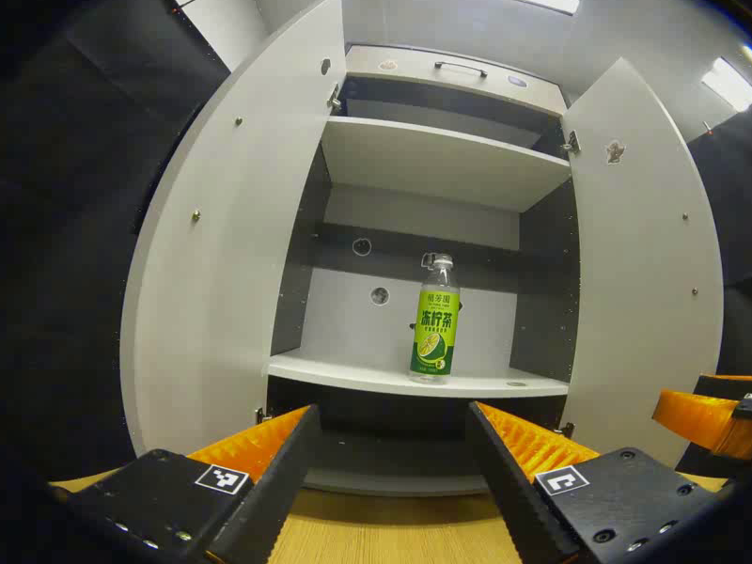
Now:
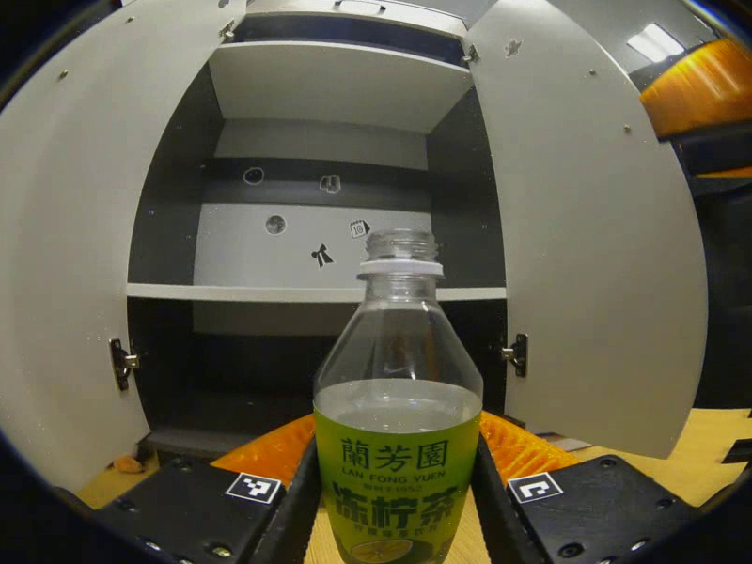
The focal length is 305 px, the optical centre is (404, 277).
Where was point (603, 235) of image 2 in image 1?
[647, 366]
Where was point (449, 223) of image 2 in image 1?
[531, 304]
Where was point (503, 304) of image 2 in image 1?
[563, 399]
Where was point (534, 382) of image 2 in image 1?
hidden
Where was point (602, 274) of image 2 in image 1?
[638, 395]
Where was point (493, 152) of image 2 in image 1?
[580, 260]
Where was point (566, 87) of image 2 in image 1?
[653, 222]
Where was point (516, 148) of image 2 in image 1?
[601, 266]
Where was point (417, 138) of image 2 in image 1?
[512, 216]
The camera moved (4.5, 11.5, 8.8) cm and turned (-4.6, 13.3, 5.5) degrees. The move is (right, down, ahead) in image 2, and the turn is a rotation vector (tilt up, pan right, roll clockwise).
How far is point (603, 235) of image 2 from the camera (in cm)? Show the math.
Match in image 1: (647, 366)
Lens distortion: too large to triangulate
Estimated depth ≈ 23.3 cm
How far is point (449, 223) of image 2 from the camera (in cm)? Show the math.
Match in image 1: (531, 304)
Lens distortion: too large to triangulate
Estimated depth ≈ 54.6 cm
